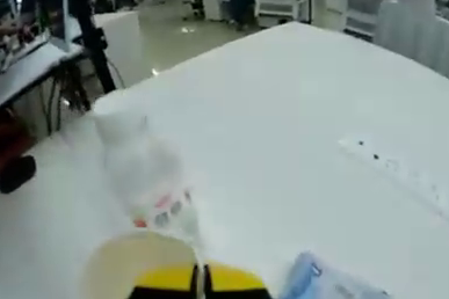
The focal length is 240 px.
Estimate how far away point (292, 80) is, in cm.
46.8
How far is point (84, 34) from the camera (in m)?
0.505
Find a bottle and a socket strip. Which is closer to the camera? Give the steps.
Bottle: at (145, 173), depth: about 15.6 cm
Socket strip: at (390, 165), depth: about 27.3 cm
Depths: 15.6 < 27.3
Closer to the camera: bottle
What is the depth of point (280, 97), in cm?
42.7
